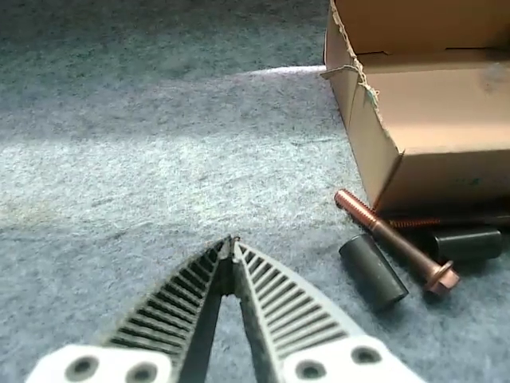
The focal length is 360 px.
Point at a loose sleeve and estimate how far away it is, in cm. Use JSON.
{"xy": [374, 271], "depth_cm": 17.0}
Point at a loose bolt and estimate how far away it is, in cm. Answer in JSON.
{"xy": [394, 243], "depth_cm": 18.5}
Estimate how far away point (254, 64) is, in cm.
28.9
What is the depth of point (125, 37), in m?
0.31
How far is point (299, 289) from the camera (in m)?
0.10
